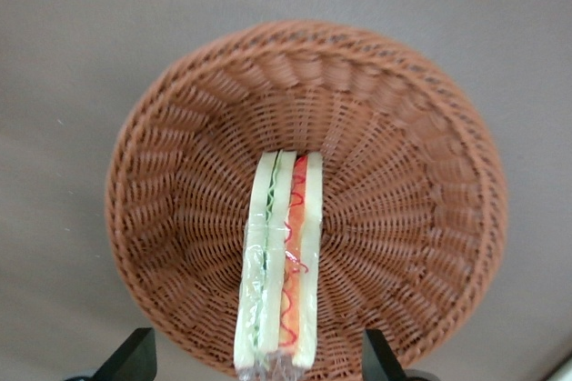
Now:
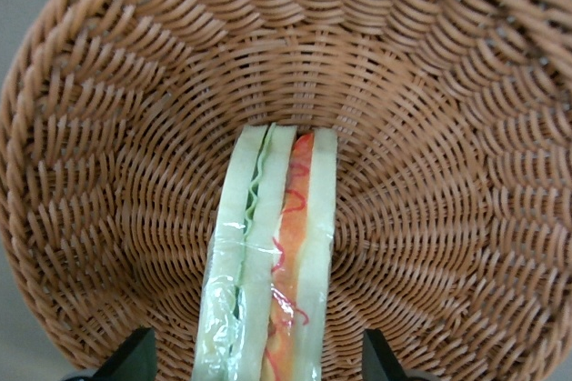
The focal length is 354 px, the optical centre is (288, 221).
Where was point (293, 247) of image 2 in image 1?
[297, 227]
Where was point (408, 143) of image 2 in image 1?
[370, 158]
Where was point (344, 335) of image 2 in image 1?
[337, 295]
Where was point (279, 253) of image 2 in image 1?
[288, 230]
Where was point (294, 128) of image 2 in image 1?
[294, 152]
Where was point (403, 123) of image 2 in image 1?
[366, 145]
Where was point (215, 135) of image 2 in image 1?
[242, 159]
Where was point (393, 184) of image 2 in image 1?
[362, 185]
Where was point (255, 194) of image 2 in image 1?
[272, 195]
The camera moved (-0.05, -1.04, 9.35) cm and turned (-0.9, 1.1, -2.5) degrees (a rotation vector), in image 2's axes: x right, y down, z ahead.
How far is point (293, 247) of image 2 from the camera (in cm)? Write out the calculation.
In image 1: (297, 227)
Lens distortion: small
With the camera's turn undone = (297, 227) rotated by (0.9, -1.1, 2.5) degrees = (290, 222)
Shift in y = 222 - 247 = -25 px
Pixels from centre = 222 - 221 = 1 px
Depth = (focal length · move down - pixels from centre · move ahead) / shift = (354 · (-1.04) - 1 · 9.35) / (-25) = (-368.16 - 9.35) / (-25) = -377.51 / (-25) = 15.1 cm
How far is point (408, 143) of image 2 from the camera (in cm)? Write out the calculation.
In image 1: (370, 158)
Lens distortion: small
With the camera's turn undone = (370, 158) rotated by (0.9, -1.1, 2.5) degrees = (366, 156)
Shift in x = 366 - 408 = -42 px
Pixels from centre = 366 - 288 = 78 px
Depth = (focal length · move right - pixels from centre · move ahead) / shift = (354 · (-0.05) - 78 · 9.35) / (-42) = (-17.7 - 729.3) / (-42) = -747 / (-42) = 17.8 cm
